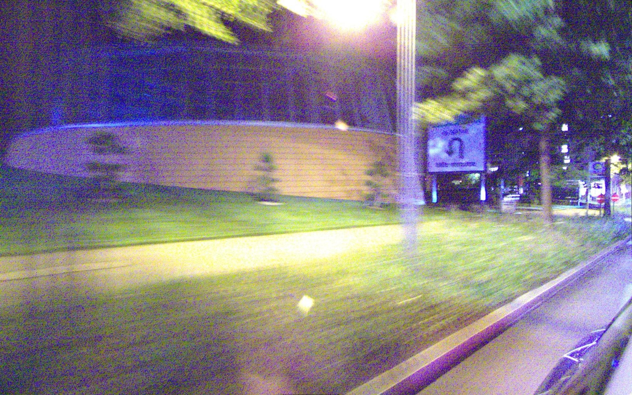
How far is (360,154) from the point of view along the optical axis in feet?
65.8

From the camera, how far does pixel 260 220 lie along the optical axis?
34.7 ft

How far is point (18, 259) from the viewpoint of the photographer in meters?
5.44

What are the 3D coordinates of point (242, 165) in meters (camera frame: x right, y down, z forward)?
(-3.70, -1.45, 17.39)

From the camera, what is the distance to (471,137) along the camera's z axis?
21.0m

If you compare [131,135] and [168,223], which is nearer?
[168,223]

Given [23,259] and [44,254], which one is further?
[44,254]

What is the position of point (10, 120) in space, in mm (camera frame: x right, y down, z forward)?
(-23806, -5554, 25814)

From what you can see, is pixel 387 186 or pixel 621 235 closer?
pixel 621 235

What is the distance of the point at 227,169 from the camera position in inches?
678

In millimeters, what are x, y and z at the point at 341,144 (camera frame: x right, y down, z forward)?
(1758, -2805, 19492)

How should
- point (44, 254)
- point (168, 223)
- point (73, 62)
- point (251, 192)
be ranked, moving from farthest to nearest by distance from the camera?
point (251, 192)
point (168, 223)
point (44, 254)
point (73, 62)

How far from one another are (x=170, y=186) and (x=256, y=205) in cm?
605

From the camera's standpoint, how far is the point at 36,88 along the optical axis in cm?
216

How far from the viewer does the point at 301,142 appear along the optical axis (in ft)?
60.8

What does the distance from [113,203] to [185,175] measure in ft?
21.5

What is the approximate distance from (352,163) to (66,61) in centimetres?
1786

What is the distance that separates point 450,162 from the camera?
72.0 ft

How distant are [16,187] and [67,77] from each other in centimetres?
1379

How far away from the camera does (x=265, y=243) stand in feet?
24.9

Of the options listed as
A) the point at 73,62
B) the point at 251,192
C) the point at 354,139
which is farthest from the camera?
the point at 354,139

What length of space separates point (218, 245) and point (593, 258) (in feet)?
27.5

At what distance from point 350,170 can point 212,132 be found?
317 inches
